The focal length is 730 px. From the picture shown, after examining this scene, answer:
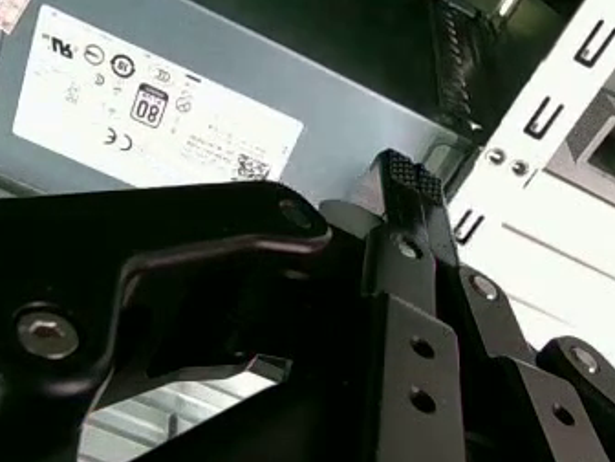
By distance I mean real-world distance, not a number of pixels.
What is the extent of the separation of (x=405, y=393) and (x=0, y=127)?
0.178m

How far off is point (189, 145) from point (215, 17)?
39 mm

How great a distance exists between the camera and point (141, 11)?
0.197 meters

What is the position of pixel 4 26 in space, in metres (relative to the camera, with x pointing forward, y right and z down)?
(0.204, -0.083, -0.056)

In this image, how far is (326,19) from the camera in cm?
23.1

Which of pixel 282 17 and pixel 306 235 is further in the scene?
pixel 282 17

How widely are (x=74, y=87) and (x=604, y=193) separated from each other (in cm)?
27.9

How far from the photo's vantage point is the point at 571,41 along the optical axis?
17.1 centimetres

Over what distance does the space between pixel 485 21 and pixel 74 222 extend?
26.1cm

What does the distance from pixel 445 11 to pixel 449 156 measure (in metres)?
0.124

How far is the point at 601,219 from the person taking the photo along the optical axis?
38.8 centimetres

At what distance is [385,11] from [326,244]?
17.5cm

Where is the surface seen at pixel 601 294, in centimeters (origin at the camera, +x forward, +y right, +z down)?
(41.4, 17.3, 3.7)

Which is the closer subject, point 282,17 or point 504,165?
point 504,165

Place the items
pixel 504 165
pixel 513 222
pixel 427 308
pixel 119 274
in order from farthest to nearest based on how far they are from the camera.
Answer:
pixel 513 222
pixel 504 165
pixel 427 308
pixel 119 274

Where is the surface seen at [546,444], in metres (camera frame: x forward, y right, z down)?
(0.084, 0.029, 0.025)

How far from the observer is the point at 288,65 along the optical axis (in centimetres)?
19.9

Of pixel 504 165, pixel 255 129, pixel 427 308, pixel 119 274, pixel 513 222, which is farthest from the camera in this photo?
pixel 513 222

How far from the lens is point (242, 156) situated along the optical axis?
216mm

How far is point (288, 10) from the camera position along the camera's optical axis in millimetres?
223

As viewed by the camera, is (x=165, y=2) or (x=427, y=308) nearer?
(x=427, y=308)

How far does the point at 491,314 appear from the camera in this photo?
0.385ft

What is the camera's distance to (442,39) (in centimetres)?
27.3
